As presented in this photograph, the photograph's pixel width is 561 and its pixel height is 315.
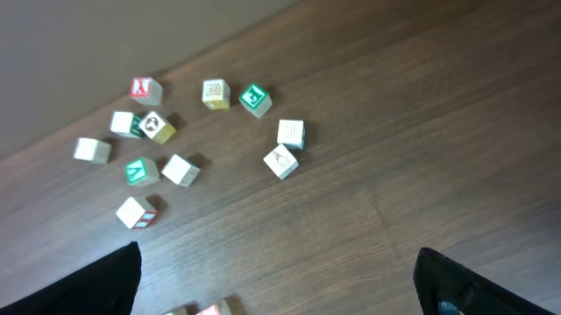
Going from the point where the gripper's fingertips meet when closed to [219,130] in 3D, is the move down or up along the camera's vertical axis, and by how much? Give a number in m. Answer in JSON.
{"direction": "up", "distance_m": 0.072}

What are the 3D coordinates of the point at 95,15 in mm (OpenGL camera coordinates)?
(-204, 160, -317)

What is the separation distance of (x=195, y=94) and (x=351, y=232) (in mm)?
293

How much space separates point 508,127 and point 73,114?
1.988ft

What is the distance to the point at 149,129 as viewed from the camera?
38.8cm

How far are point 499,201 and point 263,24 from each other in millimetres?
391

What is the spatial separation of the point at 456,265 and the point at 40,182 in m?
0.55

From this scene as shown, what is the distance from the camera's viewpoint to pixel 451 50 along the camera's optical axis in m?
0.37

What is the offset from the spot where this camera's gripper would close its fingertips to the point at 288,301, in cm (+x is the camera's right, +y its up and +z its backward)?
(1.4, -13.6, -24.0)

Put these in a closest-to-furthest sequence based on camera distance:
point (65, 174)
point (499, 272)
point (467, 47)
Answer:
point (499, 272)
point (467, 47)
point (65, 174)

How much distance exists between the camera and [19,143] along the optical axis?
44.5 centimetres

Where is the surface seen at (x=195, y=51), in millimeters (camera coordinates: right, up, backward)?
(-125, 162, -432)

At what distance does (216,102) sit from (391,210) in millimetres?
264

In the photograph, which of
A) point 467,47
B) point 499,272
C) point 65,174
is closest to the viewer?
point 499,272

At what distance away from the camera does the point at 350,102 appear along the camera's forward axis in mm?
380

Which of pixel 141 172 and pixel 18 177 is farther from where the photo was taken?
pixel 18 177

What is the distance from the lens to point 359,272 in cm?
32.9

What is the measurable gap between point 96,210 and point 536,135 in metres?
0.58

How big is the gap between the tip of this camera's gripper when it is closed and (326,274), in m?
0.27

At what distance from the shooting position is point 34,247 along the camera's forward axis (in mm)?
411

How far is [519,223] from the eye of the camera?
1.027 feet

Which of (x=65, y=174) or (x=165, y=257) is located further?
(x=65, y=174)

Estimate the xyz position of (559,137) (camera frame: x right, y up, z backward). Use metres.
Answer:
(0.327, 0.022, -0.327)

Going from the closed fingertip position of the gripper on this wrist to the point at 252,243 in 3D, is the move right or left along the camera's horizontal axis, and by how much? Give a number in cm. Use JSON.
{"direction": "left", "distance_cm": 3.1}

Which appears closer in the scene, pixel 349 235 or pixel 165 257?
pixel 349 235

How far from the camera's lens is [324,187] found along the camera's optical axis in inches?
14.13

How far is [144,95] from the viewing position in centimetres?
40.2
